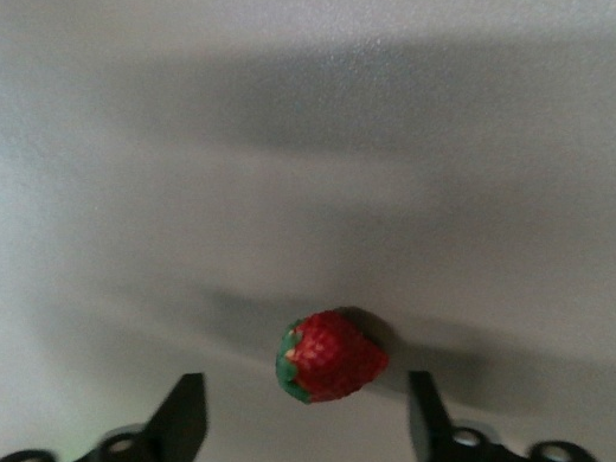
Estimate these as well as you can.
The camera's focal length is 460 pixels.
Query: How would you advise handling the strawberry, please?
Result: Please grip it gently, as too much force could bruise or crush it.
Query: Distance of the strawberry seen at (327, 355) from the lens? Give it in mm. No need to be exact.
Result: 147
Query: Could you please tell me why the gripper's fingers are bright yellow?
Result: The gripper's fingers are actually black, not bright yellow.
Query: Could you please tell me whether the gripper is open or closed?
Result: It is open.
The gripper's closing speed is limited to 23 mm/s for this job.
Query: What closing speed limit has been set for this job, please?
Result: 23 mm/s.
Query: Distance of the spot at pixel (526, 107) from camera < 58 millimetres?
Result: No
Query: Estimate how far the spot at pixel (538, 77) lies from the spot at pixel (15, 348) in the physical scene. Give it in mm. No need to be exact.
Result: 344
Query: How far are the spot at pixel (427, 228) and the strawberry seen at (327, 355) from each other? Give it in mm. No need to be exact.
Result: 52
